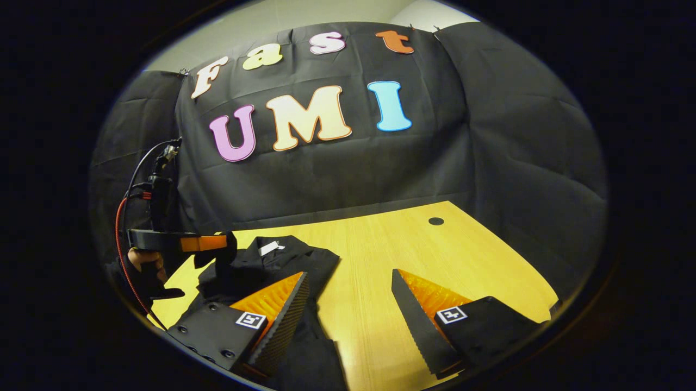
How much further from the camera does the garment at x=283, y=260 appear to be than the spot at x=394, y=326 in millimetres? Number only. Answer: 251
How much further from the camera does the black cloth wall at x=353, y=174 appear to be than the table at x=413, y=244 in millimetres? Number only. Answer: 368
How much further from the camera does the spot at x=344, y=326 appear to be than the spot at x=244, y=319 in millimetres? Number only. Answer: 180
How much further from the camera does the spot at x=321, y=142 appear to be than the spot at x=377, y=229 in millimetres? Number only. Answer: 184
